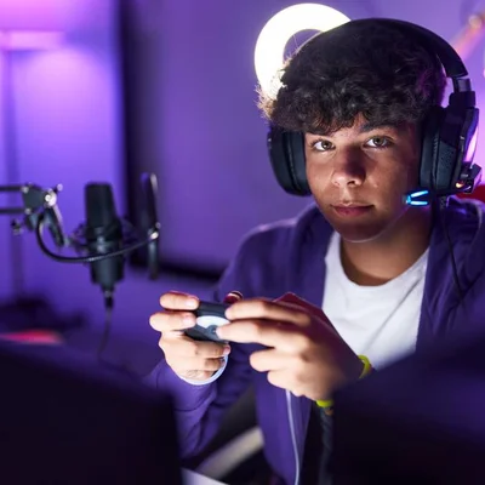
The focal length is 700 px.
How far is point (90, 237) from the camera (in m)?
1.15
